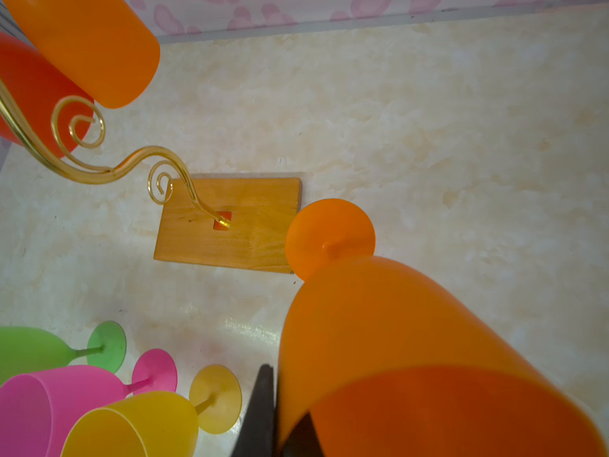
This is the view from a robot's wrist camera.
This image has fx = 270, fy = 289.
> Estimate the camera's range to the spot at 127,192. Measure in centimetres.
The camera is 43.2 cm from the spot at 127,192.
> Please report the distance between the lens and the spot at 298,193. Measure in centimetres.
The camera is 35.5 cm from the spot at 298,193.
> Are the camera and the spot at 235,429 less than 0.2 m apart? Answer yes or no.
no
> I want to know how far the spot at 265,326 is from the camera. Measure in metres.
I'd estimate 0.341 m.
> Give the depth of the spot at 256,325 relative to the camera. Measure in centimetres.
Close to 34.3 cm.
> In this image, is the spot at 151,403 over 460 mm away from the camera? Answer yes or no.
no
